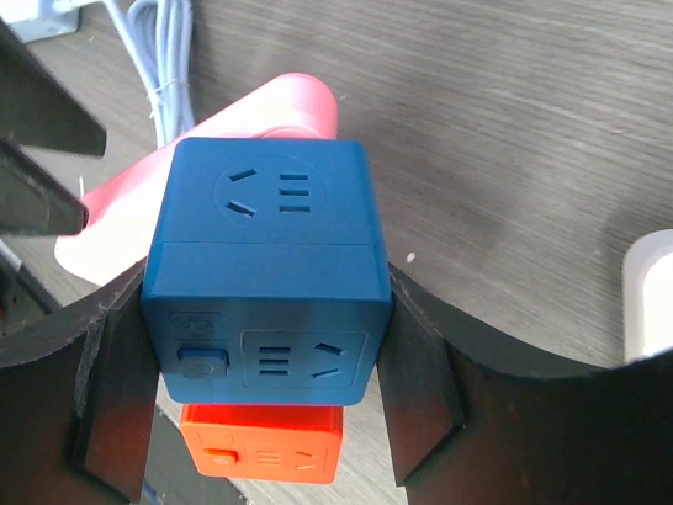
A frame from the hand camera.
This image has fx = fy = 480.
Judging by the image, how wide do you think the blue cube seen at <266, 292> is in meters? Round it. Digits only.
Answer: 0.06
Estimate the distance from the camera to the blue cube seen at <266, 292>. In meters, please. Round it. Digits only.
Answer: 0.11
